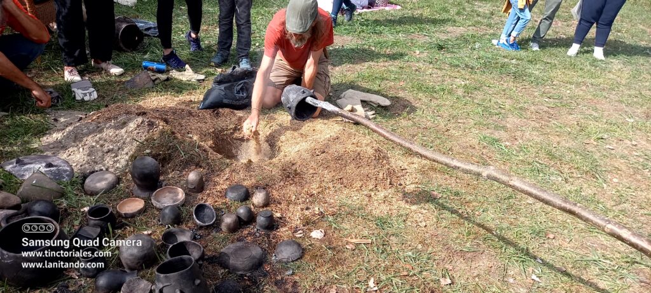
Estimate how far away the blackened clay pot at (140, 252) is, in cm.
249.4
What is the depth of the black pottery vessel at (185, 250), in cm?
252.7
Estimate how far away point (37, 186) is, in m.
2.957
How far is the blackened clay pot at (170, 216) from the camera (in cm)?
289.5
